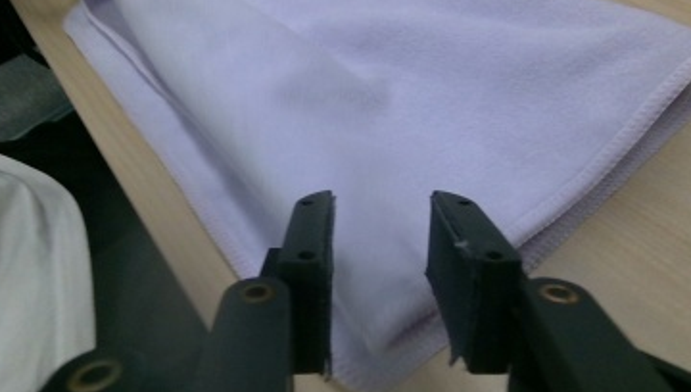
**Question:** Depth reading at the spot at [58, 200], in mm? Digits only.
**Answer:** 292

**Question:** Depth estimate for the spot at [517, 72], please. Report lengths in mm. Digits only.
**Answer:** 189

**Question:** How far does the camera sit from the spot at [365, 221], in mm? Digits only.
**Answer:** 153

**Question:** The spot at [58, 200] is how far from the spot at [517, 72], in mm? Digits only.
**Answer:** 305

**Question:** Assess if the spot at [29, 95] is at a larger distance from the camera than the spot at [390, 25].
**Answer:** yes

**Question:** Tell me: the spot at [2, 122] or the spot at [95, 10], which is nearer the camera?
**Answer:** spot at [95, 10]

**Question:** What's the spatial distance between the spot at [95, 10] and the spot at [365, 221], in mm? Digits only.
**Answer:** 270

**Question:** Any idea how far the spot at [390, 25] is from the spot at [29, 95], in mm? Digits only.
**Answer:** 1708

